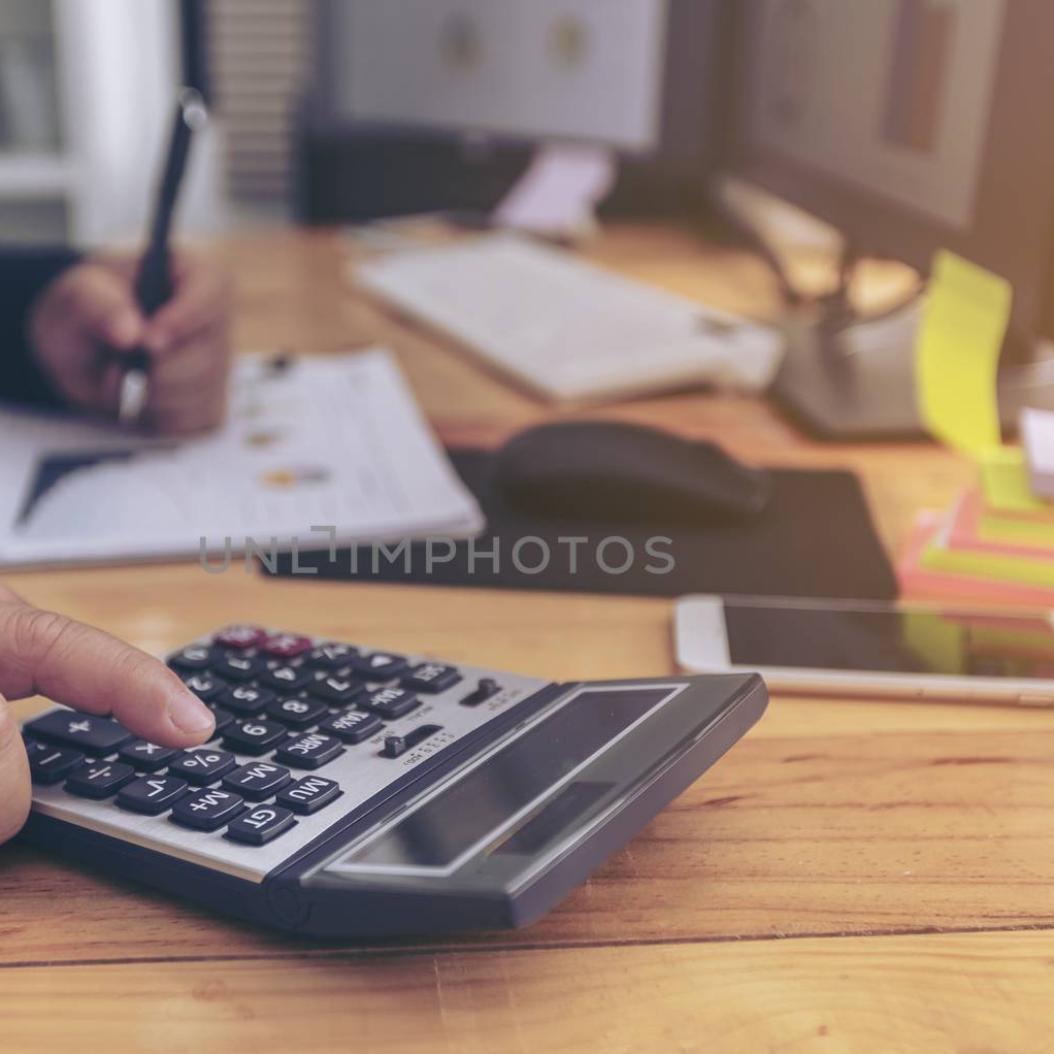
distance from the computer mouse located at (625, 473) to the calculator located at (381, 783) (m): 0.210
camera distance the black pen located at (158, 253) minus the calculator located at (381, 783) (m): 0.305
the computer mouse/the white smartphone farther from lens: computer mouse
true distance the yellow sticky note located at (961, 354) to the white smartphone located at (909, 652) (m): 0.168
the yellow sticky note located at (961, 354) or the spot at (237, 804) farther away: yellow sticky note located at (961, 354)
